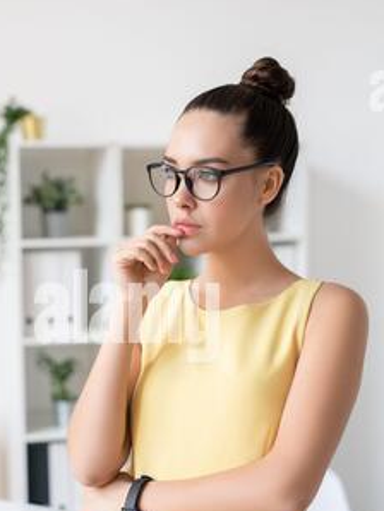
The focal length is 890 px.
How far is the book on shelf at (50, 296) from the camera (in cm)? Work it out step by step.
Edge pixels: (54, 250), (54, 342)
Actual size ≈ 34.1 cm
Apparent size = 342 - 250 = 92 px
Depth = focal length × actual size / apparent size = 890 × 34.1 / 92 = 329.9 cm
